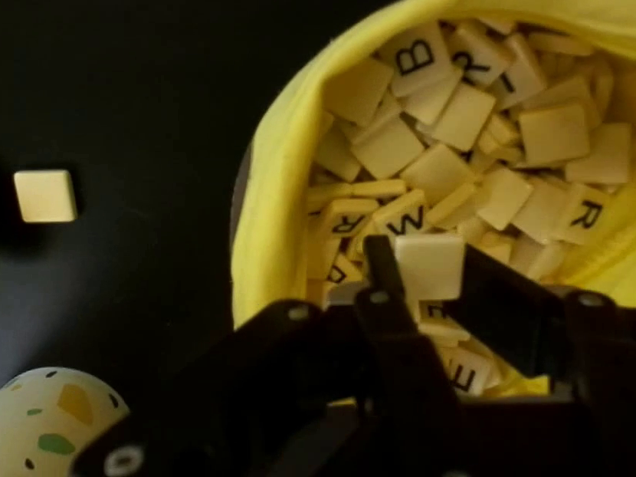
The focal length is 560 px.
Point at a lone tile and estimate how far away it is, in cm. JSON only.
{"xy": [45, 196], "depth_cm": 20.0}
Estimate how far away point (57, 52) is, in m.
0.19
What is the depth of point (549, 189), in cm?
18.0
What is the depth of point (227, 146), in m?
0.20
